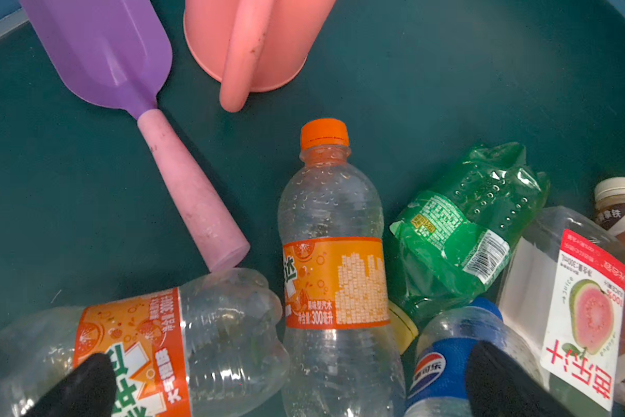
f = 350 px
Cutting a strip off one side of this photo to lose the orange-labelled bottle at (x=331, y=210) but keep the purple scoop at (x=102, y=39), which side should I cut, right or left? right
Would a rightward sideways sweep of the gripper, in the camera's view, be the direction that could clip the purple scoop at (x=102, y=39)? no
